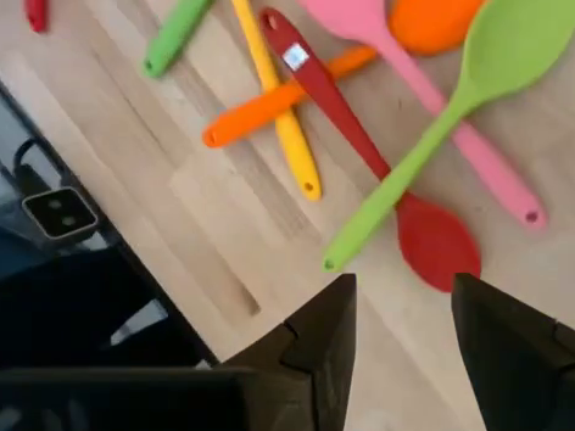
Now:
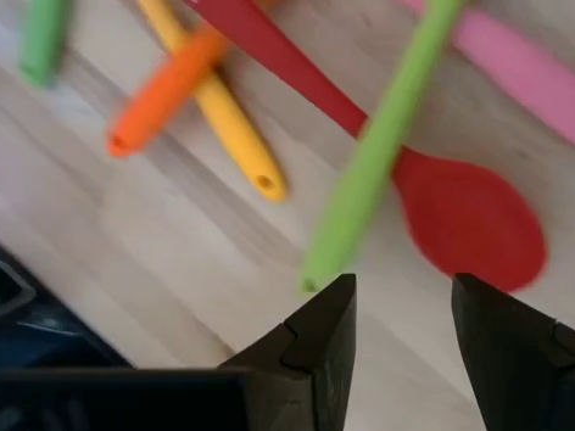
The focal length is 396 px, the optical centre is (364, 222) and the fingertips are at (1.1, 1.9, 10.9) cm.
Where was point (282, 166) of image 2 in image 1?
[322, 179]
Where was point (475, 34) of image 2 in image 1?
[465, 138]
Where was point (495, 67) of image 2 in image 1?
[472, 158]
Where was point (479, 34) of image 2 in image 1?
[467, 138]
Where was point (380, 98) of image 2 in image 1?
[399, 160]
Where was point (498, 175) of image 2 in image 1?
[459, 222]
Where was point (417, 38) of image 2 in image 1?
[430, 130]
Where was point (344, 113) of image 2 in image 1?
[376, 164]
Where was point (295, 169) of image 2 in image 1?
[330, 183]
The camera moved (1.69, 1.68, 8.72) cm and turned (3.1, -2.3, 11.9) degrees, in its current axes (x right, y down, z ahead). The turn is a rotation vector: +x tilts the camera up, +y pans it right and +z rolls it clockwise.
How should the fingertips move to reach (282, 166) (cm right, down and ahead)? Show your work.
Same point in image 1: (322, 179)
Lens distortion: small
Without the rotation = (322, 179) rotated by (-3.1, 2.3, -11.9) degrees = (332, 208)
Parallax in x = 332 − 282 = 50 px
Pixels from centre = 332 − 364 = -32 px
Depth = (focal length × move right − pixels from centre × move ahead) ÷ parallax = (396 × 1.69 − (-32) × 8.72) ÷ 50 = (669.24 − (-279.04)) ÷ 50 = 948.28 ÷ 50 = 19.0 cm
Right of the camera = (x − centre x) × depth ÷ focal length = (282 − 364) × 19.0 ÷ 396 = -3.9 cm
Down from the camera = (y − centre y) × depth ÷ focal length = (166 − 222) × 19.0 ÷ 396 = -2.7 cm
Offset = (right, down, depth) − fingertips = (-3.9, -2.7, 19.0) − (1.1, 1.9, 10.9) = (-5.0, -4.6, 8.1) cm
Would the fingertips close on that exact spot? no
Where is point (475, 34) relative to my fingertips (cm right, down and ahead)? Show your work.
Same point in image 1: (465, 138)
Lens distortion: small
Without the rotation = (465, 138) rotated by (-3.1, 2.3, -11.9) degrees = (463, 139)
Parallax in y = 139 − 34 = 105 px
Pixels from centre = 139 − 222 = -83 px
Depth = (focal length × move down − pixels from centre × move ahead) ÷ parallax = (396 × 1.68 − (-83) × 8.72) ÷ 105 = (665.28 − (-723.76)) ÷ 105 = 1389.04 ÷ 105 = 13.2 cm
Right of the camera = (x − centre x) × depth ÷ focal length = (475 − 364) × 13.2 ÷ 396 = 3.7 cm
Down from the camera = (y − centre y) × depth ÷ focal length = (34 − 222) × 13.2 ÷ 396 = -6.3 cm
Offset = (right, down, depth) − fingertips = (3.7, -6.3, 13.2) − (1.1, 1.9, 10.9) = (2.6, -8.2, 2.3) cm
Would the fingertips close on that exact spot? no
